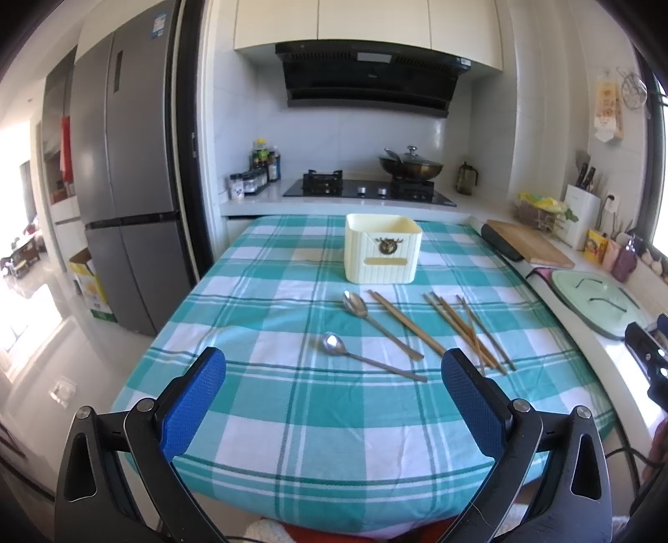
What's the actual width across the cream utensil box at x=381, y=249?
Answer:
about 6.5 inches
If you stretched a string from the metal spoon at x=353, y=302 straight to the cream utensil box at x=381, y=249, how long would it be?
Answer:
about 5.1 inches
